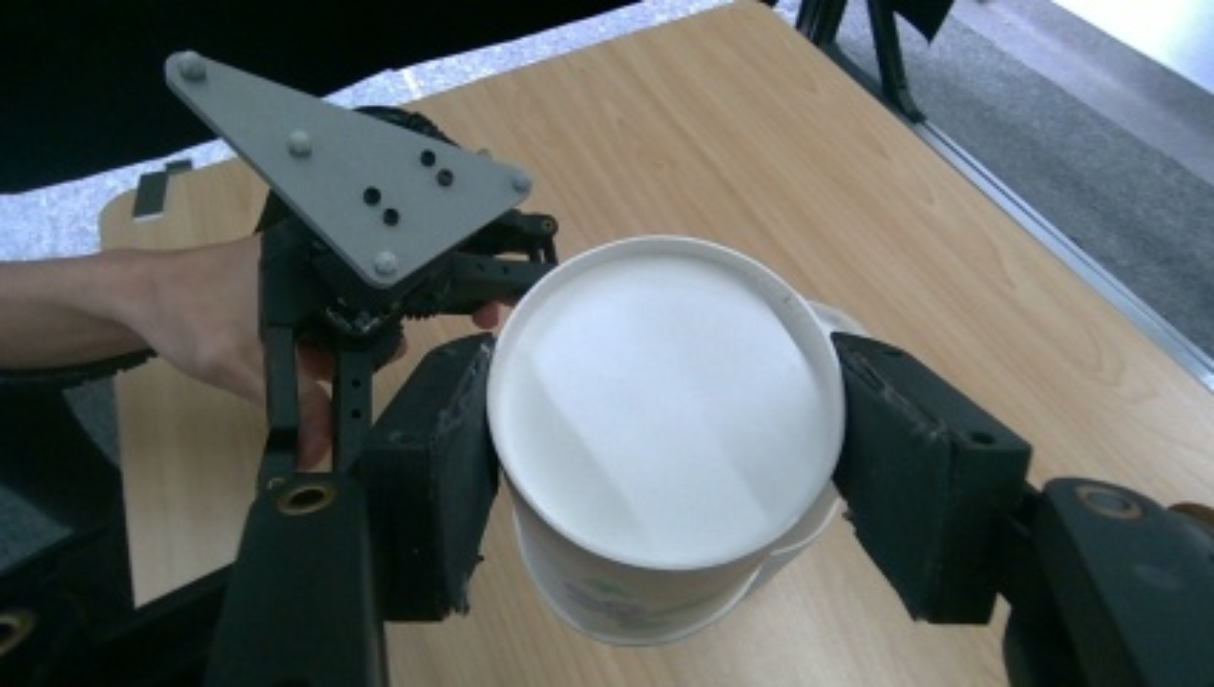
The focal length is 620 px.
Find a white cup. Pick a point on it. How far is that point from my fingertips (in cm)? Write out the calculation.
Where the fingertips would meet: pixel (655, 379), depth ≈ 11.2 cm
White cup: pixel (668, 382), depth ≈ 9.1 cm
Forward = object depth - fingertip depth = 9.1 - 11.2 = -2.1 cm
Right of the fingertips ≈ 0.0 cm
Down from the fingertips ≈ -0.1 cm
Distance = √(forward² + right² + down²) = √((-2.1)² + 0.0² + (-0.1)²) = 2.1 cm
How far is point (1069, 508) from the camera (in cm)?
6.2
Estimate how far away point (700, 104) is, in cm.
51.8
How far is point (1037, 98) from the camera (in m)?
1.423
